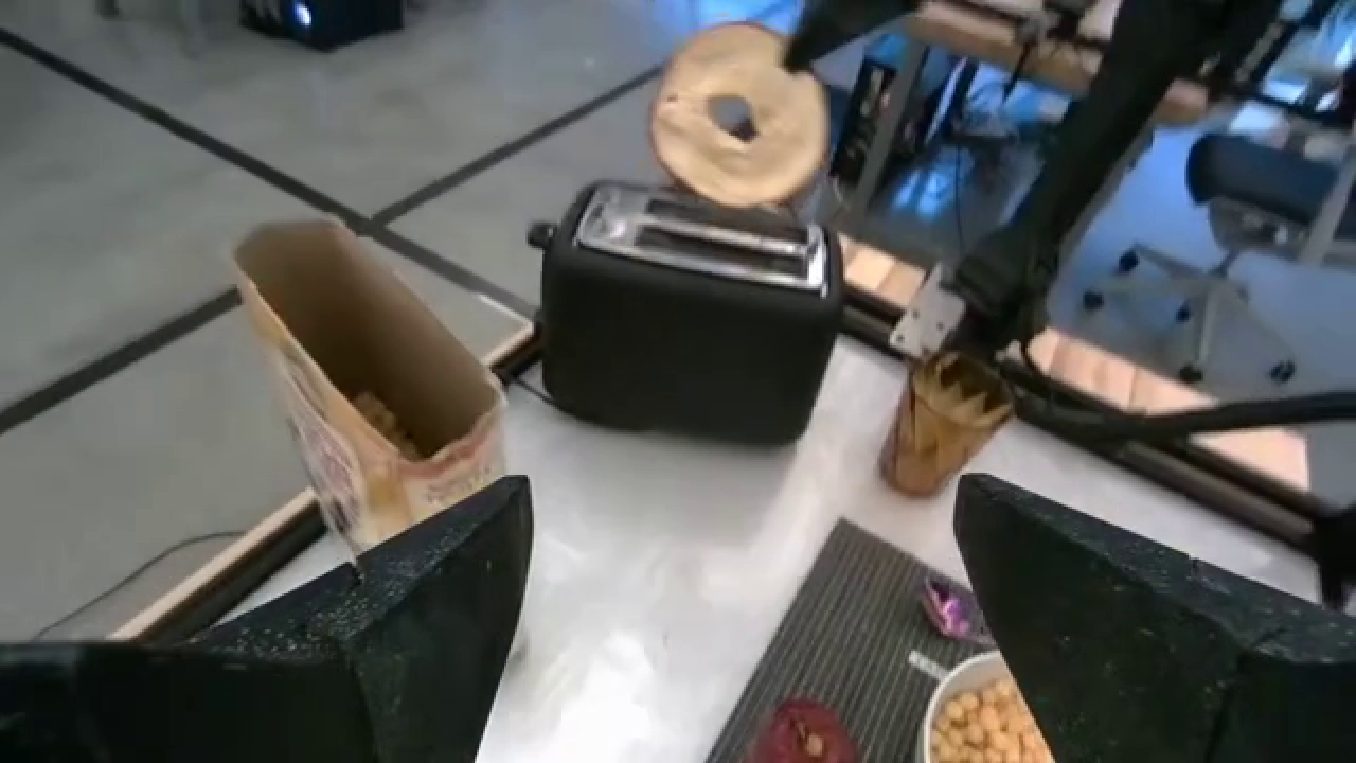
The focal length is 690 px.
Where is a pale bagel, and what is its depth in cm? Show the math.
Pixel: (746, 172)
Edges: (663, 76), (822, 156)
Apparent size = √((822 - 663)² + (156 - 76)²) = 178 px
Actual size ≈ 11.2 cm
Distance = focal length × actual size / apparent size = 690 × 11.2 / 178 = 43.4 cm
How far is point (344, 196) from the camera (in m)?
2.114
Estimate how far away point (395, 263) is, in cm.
189.7
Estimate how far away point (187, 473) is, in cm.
139.5
